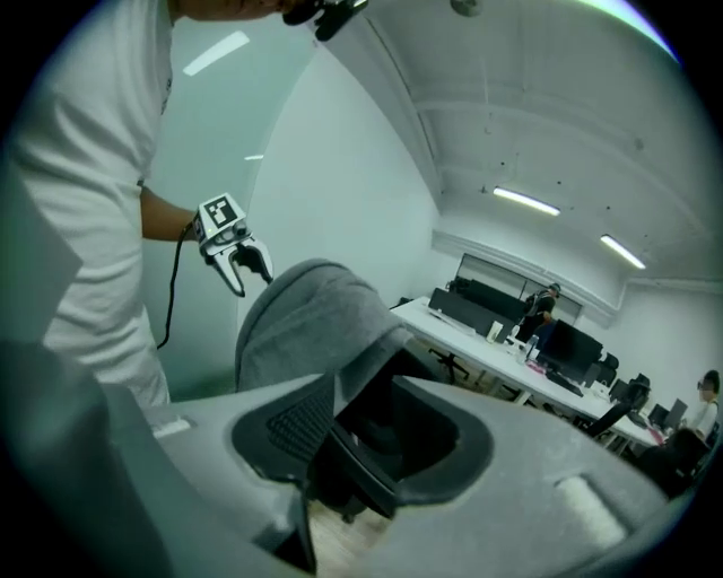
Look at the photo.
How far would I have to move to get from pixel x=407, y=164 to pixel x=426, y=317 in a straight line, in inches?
Around 84.1 inches
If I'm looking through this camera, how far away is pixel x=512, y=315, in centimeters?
Around 148.2 centimeters
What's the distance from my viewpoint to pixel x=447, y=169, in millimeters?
Around 3142 millimeters
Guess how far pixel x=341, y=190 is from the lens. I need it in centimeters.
Around 139.4 centimeters
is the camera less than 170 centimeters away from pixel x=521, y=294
No
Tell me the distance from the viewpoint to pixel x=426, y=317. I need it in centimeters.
Around 160.3 centimeters
